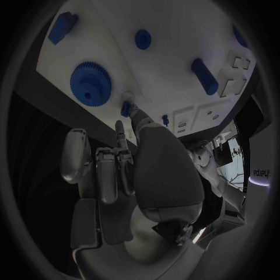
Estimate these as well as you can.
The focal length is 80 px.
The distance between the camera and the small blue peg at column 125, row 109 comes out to 0.124 metres.
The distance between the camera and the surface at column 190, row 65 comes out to 0.068 metres.
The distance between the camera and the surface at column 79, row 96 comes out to 0.089 metres.
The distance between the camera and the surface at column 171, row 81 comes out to 0.090 metres.
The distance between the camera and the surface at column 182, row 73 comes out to 0.078 metres.
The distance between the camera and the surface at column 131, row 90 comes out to 0.119 metres.
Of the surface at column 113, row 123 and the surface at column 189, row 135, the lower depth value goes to the surface at column 113, row 123.
